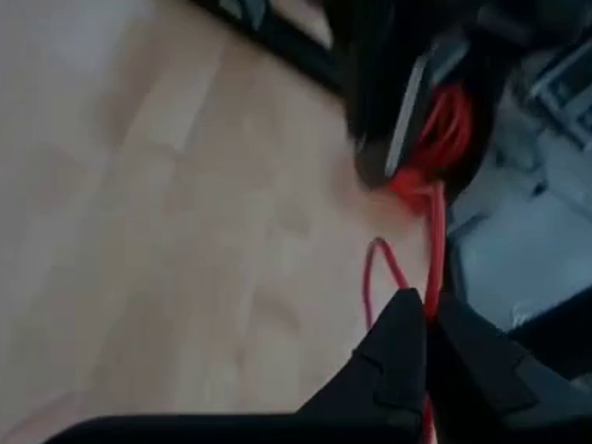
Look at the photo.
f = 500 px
the spot at pixel (221, 186) further from lens than the spot at pixel (110, 242)
Reply YES or NO. Answer: YES
What's the depth to the spot at pixel (390, 30) (cm)? Answer: Depth: 21.2 centimetres.
I want to know how far the spot at pixel (263, 78) is from the camera. (in cm) Answer: Around 56.1 centimetres.
Give me the range from the camera to the spot at pixel (513, 296). (in cm) Answer: Roughly 210.0 centimetres from the viewpoint.
If you measured straight from the spot at pixel (586, 211) to the spot at pixel (221, 186) with a ruler, what would you get (cm)? Answer: It comes to 354.6 centimetres.
